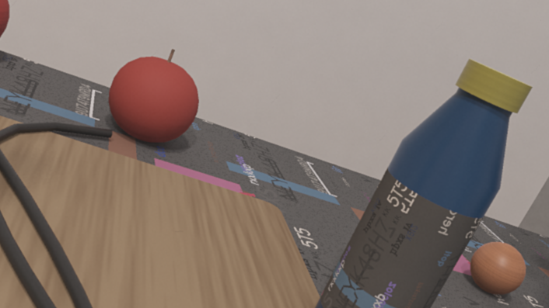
Need depth of pixel column 149, row 84 from the camera.
44.4 centimeters

delta depth the ball at pixel column 498, row 268 vs the bottle at pixel column 419, row 219?
18.7 centimeters

Is it pixel column 470, row 185 or pixel column 274, row 67 that's farther from the camera?
pixel column 274, row 67

